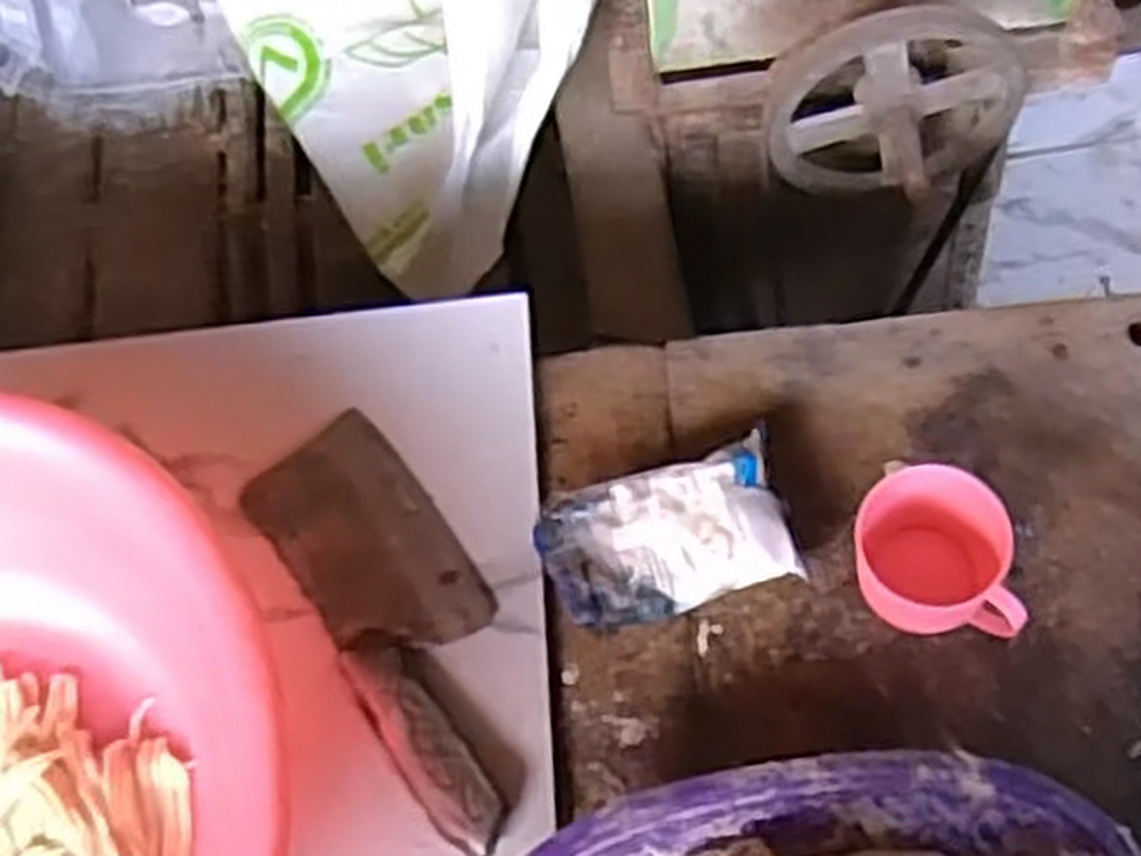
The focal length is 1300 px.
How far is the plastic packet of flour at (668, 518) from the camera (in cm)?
68.3
